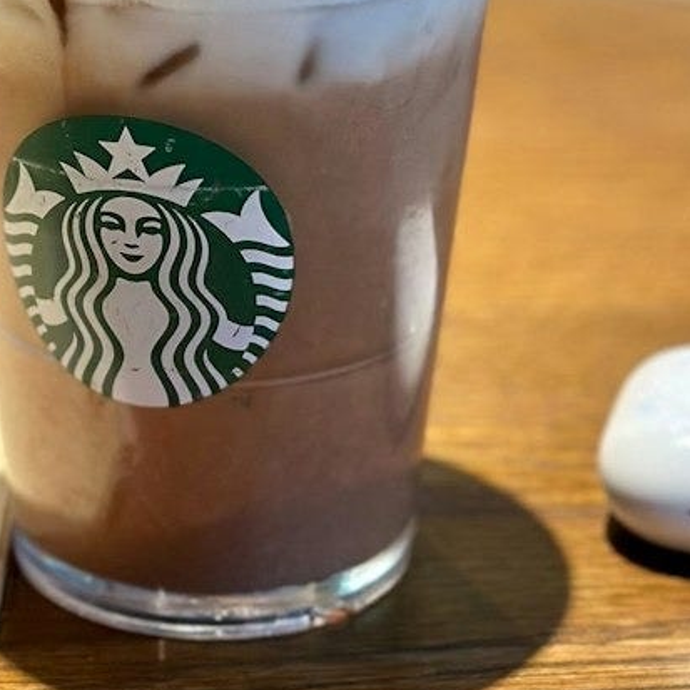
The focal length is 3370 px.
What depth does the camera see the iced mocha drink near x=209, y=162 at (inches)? 18.3 in
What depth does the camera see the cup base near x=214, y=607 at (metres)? 0.502 m
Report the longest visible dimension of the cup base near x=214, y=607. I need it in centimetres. 5.5 cm
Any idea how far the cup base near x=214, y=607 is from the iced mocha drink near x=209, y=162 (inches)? 3.0 in
